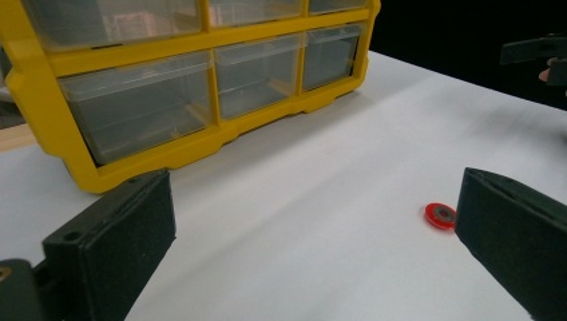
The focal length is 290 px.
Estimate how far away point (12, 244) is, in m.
0.21
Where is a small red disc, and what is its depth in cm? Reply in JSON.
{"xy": [440, 213], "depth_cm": 25.4}
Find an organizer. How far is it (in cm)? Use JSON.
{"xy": [146, 78], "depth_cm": 22.6}
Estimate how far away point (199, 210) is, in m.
0.25
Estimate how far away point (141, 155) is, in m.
0.26
